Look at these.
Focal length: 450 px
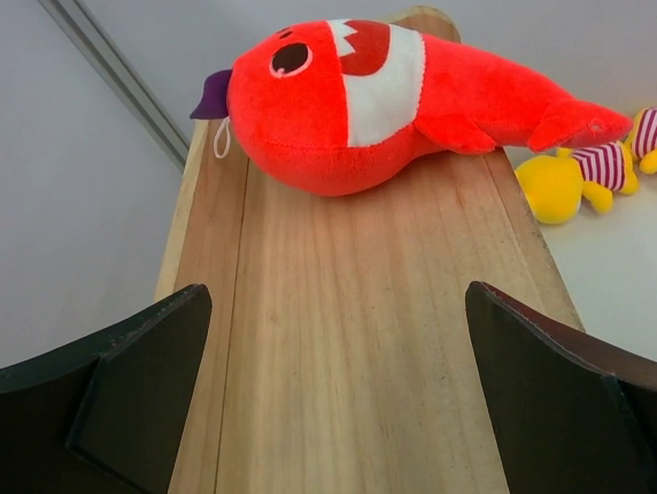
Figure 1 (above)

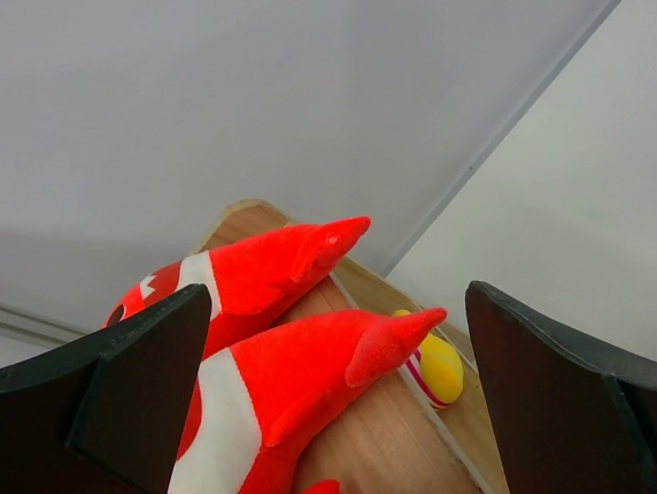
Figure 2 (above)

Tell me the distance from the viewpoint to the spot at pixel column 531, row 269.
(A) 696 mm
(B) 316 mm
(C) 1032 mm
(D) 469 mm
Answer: A
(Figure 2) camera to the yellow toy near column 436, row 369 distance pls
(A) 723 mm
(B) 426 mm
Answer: B
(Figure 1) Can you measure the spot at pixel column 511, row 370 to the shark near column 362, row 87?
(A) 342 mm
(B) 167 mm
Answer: B
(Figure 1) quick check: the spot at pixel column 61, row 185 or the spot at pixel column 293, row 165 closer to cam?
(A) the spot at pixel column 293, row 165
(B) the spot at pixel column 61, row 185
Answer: A
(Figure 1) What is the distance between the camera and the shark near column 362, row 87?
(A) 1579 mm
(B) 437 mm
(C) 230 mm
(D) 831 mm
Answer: C
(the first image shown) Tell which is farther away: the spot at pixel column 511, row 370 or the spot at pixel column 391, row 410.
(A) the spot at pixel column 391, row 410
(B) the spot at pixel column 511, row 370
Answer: A
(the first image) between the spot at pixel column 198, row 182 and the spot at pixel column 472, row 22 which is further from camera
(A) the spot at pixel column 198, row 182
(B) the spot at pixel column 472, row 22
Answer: B
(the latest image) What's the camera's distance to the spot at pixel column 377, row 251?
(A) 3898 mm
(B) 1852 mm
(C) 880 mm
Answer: C
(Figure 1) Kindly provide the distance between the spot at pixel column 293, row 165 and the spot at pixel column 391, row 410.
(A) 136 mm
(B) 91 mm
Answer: A
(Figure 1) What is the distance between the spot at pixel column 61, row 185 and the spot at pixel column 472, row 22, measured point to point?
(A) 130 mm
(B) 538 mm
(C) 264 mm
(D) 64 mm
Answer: B
